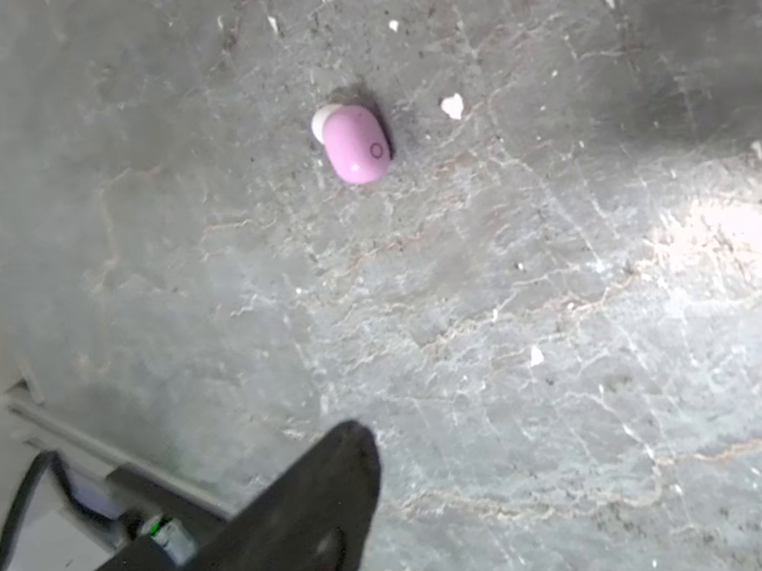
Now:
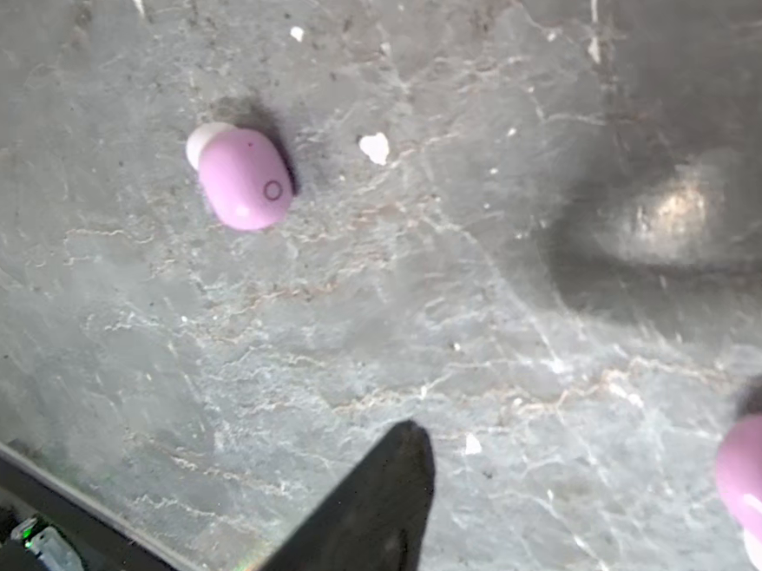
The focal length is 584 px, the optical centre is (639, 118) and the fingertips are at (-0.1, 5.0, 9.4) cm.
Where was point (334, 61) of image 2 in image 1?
[422, 42]
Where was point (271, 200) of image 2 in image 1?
[375, 157]
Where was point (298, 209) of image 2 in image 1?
[393, 170]
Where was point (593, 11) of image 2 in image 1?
out of view
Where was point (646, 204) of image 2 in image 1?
[656, 112]
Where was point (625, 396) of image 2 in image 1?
[653, 281]
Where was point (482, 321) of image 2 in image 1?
[540, 238]
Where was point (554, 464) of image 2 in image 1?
[602, 359]
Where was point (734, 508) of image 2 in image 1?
[747, 365]
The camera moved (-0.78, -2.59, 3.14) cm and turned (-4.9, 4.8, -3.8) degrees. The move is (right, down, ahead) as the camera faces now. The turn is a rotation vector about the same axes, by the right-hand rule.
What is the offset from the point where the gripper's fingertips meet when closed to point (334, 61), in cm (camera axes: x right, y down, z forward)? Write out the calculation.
Same point in image 1: (422, 42)
Lens distortion: small
Without the rotation = (422, 42) rotated by (4.9, -4.8, 3.8) degrees = (368, -30)
Parallax in y = -30 - 61 = -91 px
Pixels from centre = -30 - 118 = -148 px
Depth = (focal length * move down - pixels from centre * move ahead) / parallax = (584 * (-2.59) - (-148) * 3.14) / (-91) = (-1512.56 - (-464.72)) / (-91) = -1047.84 / (-91) = 11.5 cm
Right of the camera = (x - centre x) * depth / focal length = (334 - 639) * 11.5 / 584 = -6.0 cm
Down from the camera = (y - centre y) * depth / focal length = (61 - 118) * 11.5 / 584 = -1.1 cm
From the fingertips = (right, down, depth) - fingertips = (-6.0, -1.1, 11.5) - (-0.1, 5.0, 9.4) = (-5.9, -6.1, 2.1) cm
Between the fingers? no
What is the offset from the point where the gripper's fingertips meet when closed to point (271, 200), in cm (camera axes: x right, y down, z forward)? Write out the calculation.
Same point in image 1: (375, 157)
Lens distortion: small
Without the rotation = (375, 157) rotated by (4.9, -4.8, 3.8) degrees = (313, 88)
Parallax in y = 88 - 200 = -112 px
Pixels from centre = 88 - 118 = -30 px
Depth = (focal length * move down - pixels from centre * move ahead) / parallax = (584 * (-2.59) - (-30) * 3.14) / (-112) = (-1512.56 - (-94.2)) / (-112) = -1418.36 / (-112) = 12.7 cm
Right of the camera ~ -8.0 cm
Down from the camera ~ 1.6 cm
From the fingertips = (right, down, depth) - fingertips = (-8.0, 1.6, 12.7) - (-0.1, 5.0, 9.4) = (-7.9, -3.4, 3.3) cm
Between the fingers? no
